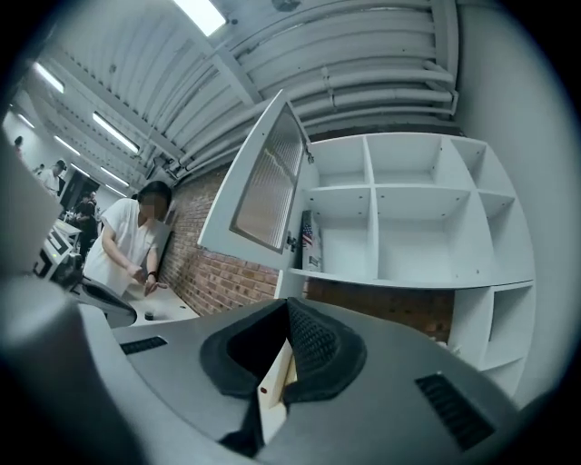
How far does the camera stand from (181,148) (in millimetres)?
1988

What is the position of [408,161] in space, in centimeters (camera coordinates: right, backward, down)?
(63.5, -54.9, -36.2)

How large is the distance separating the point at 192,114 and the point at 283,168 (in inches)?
85.67

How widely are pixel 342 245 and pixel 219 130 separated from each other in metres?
1.692

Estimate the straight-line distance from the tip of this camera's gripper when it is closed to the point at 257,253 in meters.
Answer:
0.238

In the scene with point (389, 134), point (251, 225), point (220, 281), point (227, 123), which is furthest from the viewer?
point (227, 123)

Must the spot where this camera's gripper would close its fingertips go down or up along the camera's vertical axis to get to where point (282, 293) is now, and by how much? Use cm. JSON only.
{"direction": "down", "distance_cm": 17.0}

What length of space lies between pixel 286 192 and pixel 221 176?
5.265 feet

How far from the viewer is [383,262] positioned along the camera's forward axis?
20.78 inches

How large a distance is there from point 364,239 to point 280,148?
52.3 centimetres

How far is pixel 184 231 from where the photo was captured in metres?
1.545

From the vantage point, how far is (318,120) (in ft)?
3.351

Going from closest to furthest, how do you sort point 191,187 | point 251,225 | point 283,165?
point 251,225 < point 283,165 < point 191,187

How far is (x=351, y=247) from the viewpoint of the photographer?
608 millimetres

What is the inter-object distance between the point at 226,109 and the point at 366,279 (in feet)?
7.119

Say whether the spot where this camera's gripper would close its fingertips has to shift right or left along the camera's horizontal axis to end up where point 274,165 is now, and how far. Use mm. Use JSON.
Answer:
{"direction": "left", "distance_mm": 33}

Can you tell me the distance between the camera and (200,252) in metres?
1.208

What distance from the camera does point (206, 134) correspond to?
5.596 feet

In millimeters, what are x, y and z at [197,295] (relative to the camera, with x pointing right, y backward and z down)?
(-796, -1011, 582)

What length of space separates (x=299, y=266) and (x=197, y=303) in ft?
3.487

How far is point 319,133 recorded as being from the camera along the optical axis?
1179 millimetres

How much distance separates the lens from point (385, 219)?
585 mm

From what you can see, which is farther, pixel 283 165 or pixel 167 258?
pixel 167 258

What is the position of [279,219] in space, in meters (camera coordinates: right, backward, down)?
(-0.028, -0.414, -0.030)

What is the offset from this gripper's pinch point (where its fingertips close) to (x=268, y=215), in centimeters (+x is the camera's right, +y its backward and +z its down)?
(-4.7, -26.1, -9.0)

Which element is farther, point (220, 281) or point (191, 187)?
point (191, 187)
